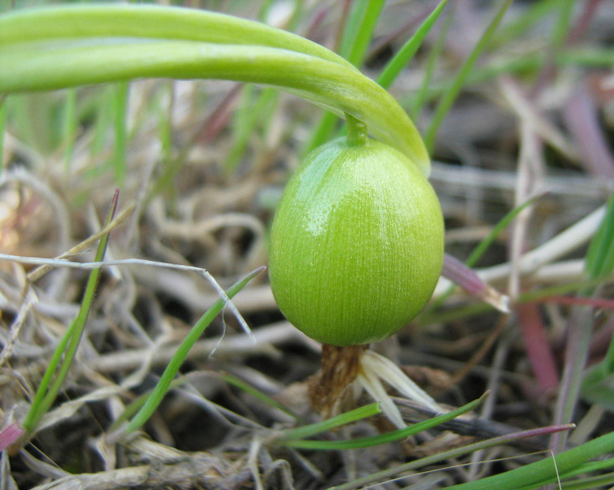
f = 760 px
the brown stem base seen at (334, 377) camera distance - 6 centimetres
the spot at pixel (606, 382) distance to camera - 6 centimetres
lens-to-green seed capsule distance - 5 centimetres
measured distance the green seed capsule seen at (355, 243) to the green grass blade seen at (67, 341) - 2 centimetres
